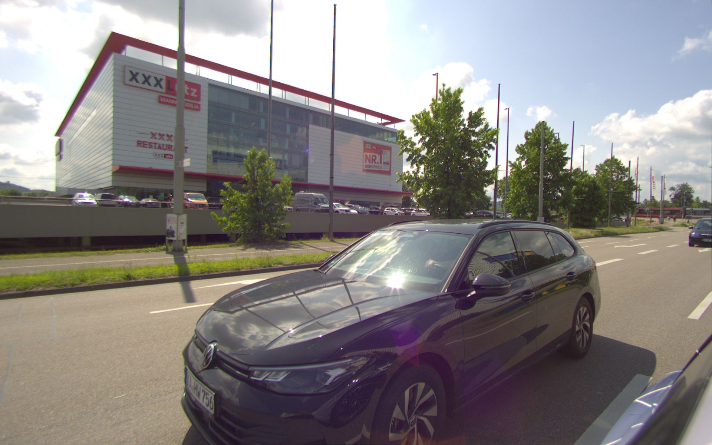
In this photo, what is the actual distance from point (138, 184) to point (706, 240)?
2814 inches

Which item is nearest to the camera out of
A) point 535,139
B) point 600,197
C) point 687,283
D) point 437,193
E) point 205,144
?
point 687,283

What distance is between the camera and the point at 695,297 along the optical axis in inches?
265

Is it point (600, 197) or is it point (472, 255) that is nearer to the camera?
point (472, 255)

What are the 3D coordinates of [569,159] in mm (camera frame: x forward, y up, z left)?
(37388, 5722, -22184)

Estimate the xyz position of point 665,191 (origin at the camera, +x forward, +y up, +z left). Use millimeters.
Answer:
(77247, 5384, -65969)

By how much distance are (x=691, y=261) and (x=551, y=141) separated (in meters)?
26.1

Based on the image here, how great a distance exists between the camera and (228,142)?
7483cm

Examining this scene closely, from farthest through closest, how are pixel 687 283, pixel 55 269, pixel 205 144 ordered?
pixel 205 144, pixel 55 269, pixel 687 283

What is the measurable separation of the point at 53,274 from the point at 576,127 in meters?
45.2

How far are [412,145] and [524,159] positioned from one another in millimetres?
17608

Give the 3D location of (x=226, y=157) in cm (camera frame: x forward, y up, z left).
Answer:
(7426, 1187, 2527)

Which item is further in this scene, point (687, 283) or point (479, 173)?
point (479, 173)

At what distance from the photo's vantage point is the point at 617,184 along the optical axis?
172 ft

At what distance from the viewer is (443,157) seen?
2501cm

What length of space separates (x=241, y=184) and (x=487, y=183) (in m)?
17.9

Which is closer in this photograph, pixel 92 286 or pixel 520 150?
pixel 92 286

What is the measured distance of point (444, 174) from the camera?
2749 centimetres

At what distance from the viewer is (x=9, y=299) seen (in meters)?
6.69

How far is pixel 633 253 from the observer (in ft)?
48.6

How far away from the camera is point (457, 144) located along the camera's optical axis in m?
24.7

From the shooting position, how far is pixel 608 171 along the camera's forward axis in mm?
53683

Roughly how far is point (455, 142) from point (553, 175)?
1901 centimetres
